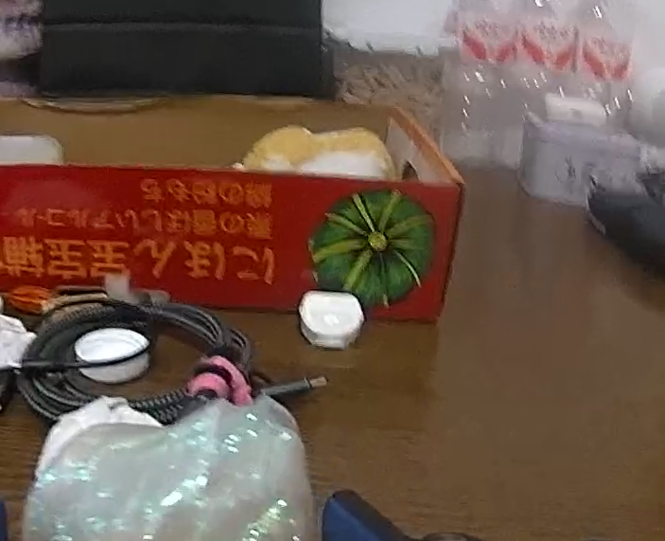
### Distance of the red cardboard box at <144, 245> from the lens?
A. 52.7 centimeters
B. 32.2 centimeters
B

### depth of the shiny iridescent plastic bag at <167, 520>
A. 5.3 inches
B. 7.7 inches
A

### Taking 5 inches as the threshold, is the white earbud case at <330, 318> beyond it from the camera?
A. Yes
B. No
A

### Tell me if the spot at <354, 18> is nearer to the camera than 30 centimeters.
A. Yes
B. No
B

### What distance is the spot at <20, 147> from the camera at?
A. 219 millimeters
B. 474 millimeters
B

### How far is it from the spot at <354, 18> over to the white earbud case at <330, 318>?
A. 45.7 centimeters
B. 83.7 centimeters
A

